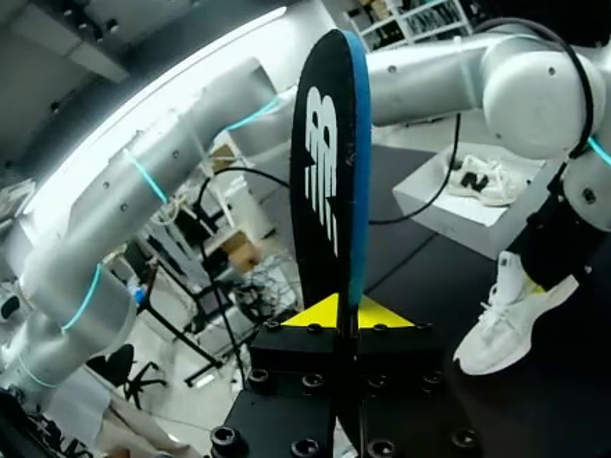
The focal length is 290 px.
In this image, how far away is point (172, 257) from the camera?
202.3 cm

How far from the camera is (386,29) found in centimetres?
393.2

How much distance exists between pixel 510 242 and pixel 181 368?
102.94 inches

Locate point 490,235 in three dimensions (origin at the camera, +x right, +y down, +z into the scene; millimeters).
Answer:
(372, 23, 512)

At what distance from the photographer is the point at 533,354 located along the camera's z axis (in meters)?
0.349

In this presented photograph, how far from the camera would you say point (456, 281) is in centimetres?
58.0

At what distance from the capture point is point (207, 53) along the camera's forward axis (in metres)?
3.974

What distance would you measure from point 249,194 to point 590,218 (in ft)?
9.676

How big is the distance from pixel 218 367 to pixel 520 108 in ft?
7.535

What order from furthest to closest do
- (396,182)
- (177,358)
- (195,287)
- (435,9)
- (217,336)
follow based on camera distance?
(435,9) → (177,358) → (195,287) → (217,336) → (396,182)

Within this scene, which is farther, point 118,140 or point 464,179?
point 118,140

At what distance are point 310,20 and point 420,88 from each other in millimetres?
5229

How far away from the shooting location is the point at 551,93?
15.4cm

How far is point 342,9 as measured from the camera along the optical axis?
4181 mm

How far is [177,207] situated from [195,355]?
261.4 cm

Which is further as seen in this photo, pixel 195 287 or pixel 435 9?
pixel 435 9

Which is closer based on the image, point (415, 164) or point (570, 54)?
point (570, 54)

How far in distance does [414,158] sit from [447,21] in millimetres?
2958

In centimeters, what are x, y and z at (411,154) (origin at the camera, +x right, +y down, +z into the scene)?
(45.1, -31.5, 117.0)

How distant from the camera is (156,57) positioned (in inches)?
148.82

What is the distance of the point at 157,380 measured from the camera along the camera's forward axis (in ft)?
7.018

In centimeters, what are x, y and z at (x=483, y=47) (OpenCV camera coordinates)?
(17.4, -17.8, 21.1)

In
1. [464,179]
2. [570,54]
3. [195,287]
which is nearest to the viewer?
[570,54]
